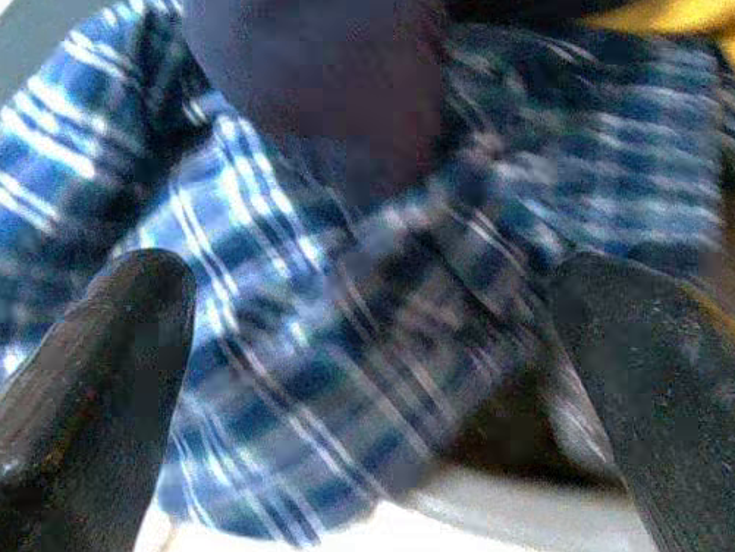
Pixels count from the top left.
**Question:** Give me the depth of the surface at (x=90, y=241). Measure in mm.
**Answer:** ~142 mm

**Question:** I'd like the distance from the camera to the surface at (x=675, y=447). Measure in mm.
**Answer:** ~74 mm

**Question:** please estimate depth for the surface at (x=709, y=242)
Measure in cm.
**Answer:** ~15.5 cm

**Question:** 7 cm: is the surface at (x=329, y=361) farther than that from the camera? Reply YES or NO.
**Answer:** YES

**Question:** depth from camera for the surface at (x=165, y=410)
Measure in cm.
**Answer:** ~8.9 cm

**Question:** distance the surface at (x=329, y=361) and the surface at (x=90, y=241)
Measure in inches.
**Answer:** ~2.6 in

